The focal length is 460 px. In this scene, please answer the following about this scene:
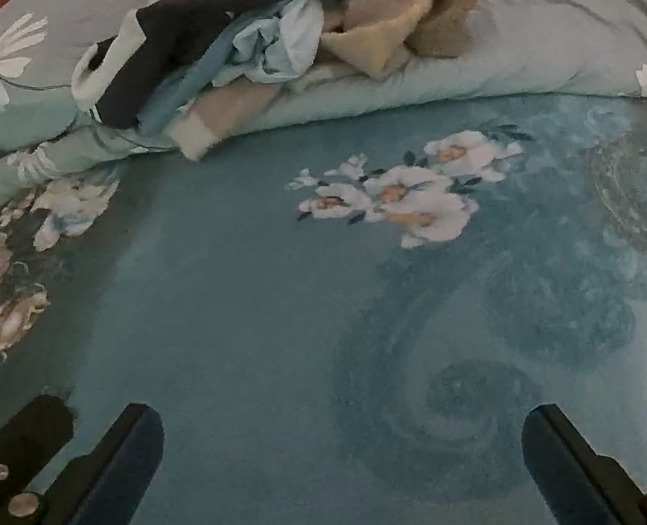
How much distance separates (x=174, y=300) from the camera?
1.346ft

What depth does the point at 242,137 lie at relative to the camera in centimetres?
55.7

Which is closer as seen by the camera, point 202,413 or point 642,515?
point 642,515

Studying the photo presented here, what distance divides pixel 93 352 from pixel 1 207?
0.488m

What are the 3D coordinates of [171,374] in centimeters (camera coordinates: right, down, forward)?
(-12.6, 9.1, 35.6)

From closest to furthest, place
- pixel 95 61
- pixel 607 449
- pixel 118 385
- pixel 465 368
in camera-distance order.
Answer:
pixel 607 449
pixel 465 368
pixel 118 385
pixel 95 61

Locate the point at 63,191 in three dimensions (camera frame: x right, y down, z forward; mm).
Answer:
(-402, -113, 625)

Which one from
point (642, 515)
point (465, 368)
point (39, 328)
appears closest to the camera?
point (642, 515)

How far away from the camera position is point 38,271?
0.513m

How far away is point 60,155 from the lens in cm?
61.8

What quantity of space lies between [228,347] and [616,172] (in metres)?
0.380

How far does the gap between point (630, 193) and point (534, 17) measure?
297mm

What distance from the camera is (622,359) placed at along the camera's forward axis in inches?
10.17

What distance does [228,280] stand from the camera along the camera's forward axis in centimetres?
40.6

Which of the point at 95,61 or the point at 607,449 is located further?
the point at 95,61

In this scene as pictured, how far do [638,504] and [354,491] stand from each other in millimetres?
222

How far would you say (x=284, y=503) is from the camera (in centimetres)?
26.5

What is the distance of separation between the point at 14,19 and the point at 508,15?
0.804 meters

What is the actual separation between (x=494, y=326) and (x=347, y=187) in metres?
0.204

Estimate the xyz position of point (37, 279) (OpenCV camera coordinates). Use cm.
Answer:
(-36.3, 1.7, 50.3)

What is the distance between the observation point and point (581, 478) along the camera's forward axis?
0.077m

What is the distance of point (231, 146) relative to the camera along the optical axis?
21.70 inches

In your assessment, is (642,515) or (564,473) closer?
(642,515)
